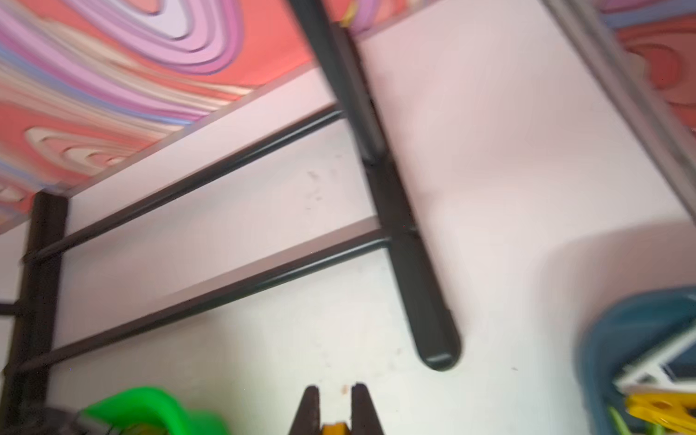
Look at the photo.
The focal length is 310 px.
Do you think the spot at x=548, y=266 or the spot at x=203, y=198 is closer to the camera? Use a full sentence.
Weighing the spot at x=548, y=266 against the spot at x=203, y=198 for camera distance, the nearer is the spot at x=548, y=266.
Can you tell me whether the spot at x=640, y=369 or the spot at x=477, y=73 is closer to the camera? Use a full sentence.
Looking at the spot at x=640, y=369 and the spot at x=477, y=73, the camera sits closer to the spot at x=640, y=369.
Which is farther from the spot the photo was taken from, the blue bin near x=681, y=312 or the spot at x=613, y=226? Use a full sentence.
Comparing the spot at x=613, y=226 and the blue bin near x=681, y=312, the more distant object is the spot at x=613, y=226.
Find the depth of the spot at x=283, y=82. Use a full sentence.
In camera coordinates, the spot at x=283, y=82 has a depth of 46.8 centimetres.
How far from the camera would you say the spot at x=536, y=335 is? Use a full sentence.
In camera coordinates, the spot at x=536, y=335 has a depth of 26.7 centimetres.
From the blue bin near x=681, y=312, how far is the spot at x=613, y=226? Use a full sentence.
Taking depth into account, the blue bin near x=681, y=312 and the spot at x=613, y=226 are 7.3 centimetres apart.
